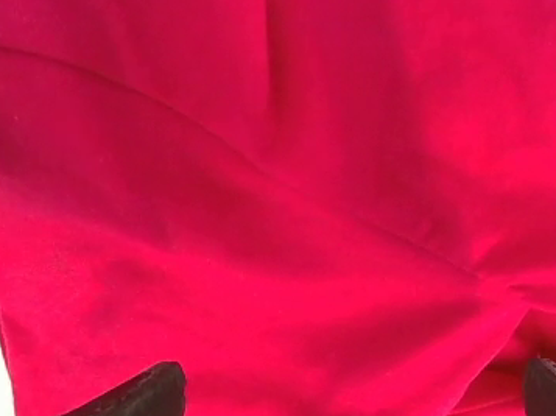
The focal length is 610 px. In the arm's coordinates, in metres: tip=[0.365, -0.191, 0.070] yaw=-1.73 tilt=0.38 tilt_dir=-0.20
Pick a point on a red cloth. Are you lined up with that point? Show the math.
Red cloth: pixel (344, 183)
Going straight down, the gripper lands at: (350, 317)
Offset right in the image ≈ -0.001 m
Offset up in the image ≈ 0.038 m
Image right, in the arm's axes = (cos(yaw), sin(yaw)) = (cos(-1.73), sin(-1.73)) = (-0.159, -0.987)
Image up, in the arm's axes = (-sin(yaw), cos(yaw)) = (0.987, -0.159)
Move = offset right × image right + offset up × image up = -0.001 × (-0.159, -0.987) + 0.038 × (0.987, -0.159) = (0.038, -0.005) m
Target = tip + move = (0.365, -0.191) + (0.038, -0.005) = (0.403, -0.196) m
Length of the move = √(0.038² + (-0.005)²) = 0.038 m
Lined up (within 0.02 m)? 0.038 ≥ 0.02, so no
